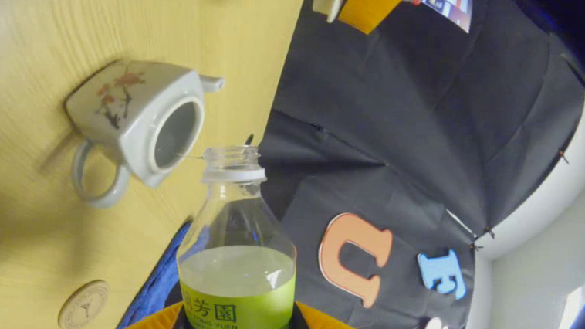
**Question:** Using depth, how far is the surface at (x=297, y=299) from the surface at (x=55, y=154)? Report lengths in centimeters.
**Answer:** About 70.8 cm.

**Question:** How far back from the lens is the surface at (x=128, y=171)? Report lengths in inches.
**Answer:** About 4.5 in.

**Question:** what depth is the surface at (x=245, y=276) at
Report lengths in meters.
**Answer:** About 0.092 m.

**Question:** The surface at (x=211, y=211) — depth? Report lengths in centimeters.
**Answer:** About 10.8 cm.

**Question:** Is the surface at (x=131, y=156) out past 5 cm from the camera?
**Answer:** Yes.

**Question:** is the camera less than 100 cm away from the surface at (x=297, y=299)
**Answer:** Yes.

